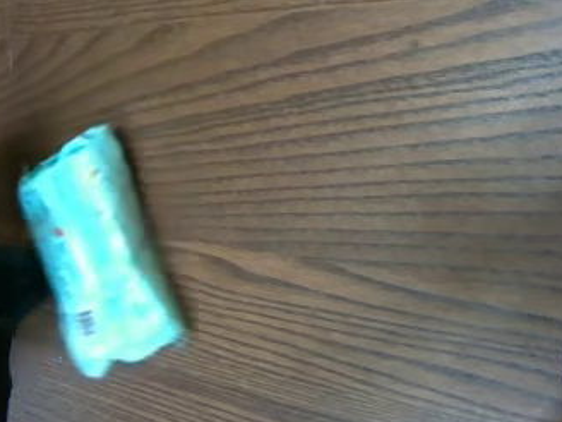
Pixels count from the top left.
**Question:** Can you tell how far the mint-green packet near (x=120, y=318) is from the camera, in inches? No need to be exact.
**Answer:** I'd say 12 inches.

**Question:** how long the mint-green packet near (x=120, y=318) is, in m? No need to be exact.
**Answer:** Somewhere around 0.12 metres.

